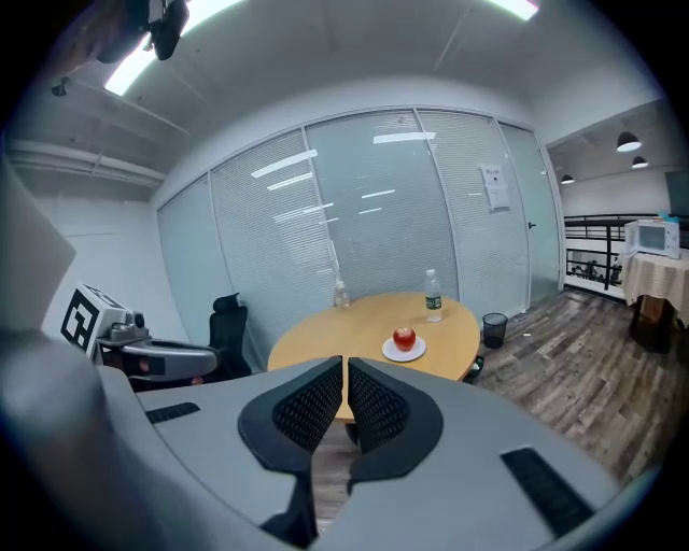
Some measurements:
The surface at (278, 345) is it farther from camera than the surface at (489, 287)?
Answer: Nope
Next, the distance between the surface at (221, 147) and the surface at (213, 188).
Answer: 0.47 meters
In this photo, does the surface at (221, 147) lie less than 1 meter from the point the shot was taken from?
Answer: Nope
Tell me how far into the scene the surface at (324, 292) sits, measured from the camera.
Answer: 1.38 meters
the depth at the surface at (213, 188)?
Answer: 1.27 meters
